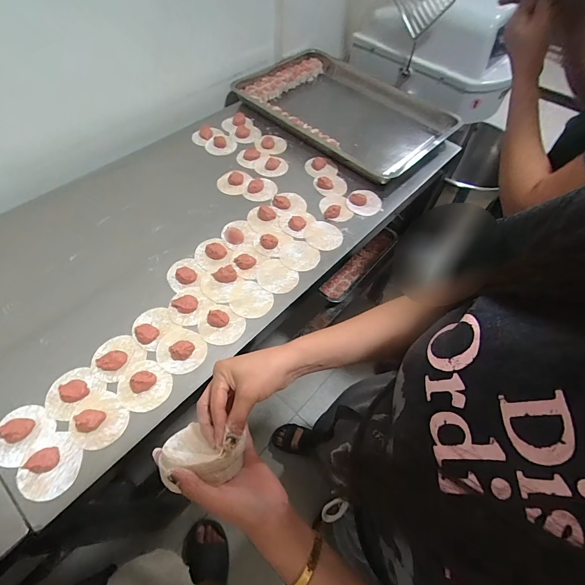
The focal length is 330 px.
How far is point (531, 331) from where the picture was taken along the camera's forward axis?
194 millimetres

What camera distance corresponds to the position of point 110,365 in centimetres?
53.9

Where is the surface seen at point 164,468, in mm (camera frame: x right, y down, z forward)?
(-129, 176, 332)

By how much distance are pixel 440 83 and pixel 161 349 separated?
1083 millimetres

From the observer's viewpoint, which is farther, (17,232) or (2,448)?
(17,232)

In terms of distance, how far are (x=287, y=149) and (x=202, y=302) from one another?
0.52 m

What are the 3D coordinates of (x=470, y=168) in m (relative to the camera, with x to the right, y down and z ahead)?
(0.693, -0.482, 1.288)

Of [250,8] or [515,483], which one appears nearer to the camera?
[515,483]

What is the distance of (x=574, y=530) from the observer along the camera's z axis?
14.2 cm

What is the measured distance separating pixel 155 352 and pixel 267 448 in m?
0.80

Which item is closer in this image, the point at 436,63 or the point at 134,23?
the point at 436,63

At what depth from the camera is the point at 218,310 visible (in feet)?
1.99

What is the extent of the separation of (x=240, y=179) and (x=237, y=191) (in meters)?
0.04

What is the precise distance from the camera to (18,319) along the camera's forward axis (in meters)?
0.60

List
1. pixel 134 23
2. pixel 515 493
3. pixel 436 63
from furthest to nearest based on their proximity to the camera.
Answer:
1. pixel 134 23
2. pixel 436 63
3. pixel 515 493

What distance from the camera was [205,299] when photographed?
24.93 inches

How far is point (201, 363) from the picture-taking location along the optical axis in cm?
56.6

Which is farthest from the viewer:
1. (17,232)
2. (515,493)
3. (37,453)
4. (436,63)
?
(436,63)

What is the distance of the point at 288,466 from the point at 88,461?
859 mm

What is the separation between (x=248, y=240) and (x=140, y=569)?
68.0 centimetres

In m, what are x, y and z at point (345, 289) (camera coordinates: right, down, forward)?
(0.171, -0.011, 1.067)

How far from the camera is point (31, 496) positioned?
44.8cm

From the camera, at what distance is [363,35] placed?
113.1 cm
